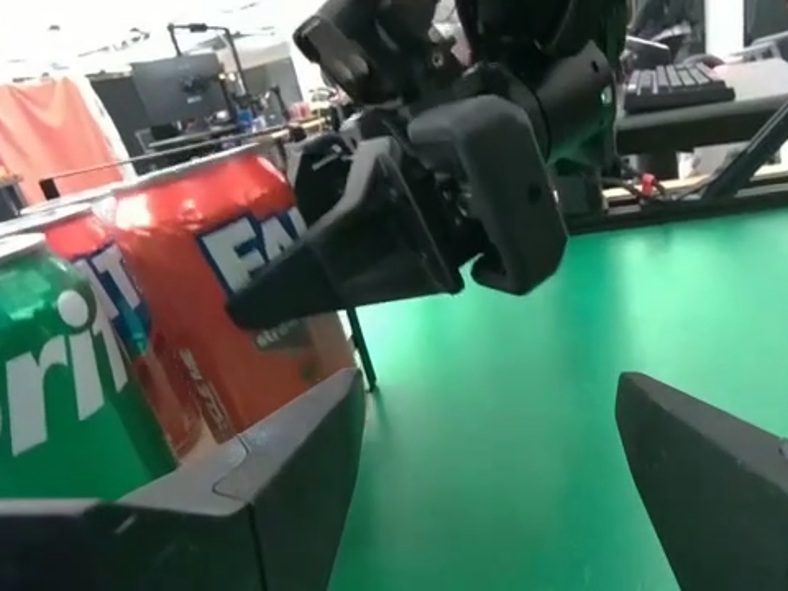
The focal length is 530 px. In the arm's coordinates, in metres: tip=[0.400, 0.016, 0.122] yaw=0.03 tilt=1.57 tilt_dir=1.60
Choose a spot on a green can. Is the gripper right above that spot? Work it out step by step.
Green can: pixel (35, 424)
Going straight down, the gripper lands: below the picture
Error right in the picture ≈ -0.126 m
Error up in the picture ≈ 0.029 m
Picture right, in the arm's axes = (cos(yaw), sin(yaw)) = (cos(0.03), sin(0.03)) = (1.000, 0.030)
Picture up, in the arm's axes = (-sin(yaw), cos(yaw)) = (-0.030, 1.000)
Move = error right × picture right + error up × picture up = -0.126 × (1.000, 0.030) + 0.029 × (-0.030, 1.000) = (-0.127, 0.025) m
Target = tip + move = (0.400, 0.016) + (-0.127, 0.025) = (0.273, 0.041) m
Length of the move = √((-0.127)² + 0.025²) = 0.129 m
Lined up (within 0.02 m)? 0.129 ≥ 0.02, so no
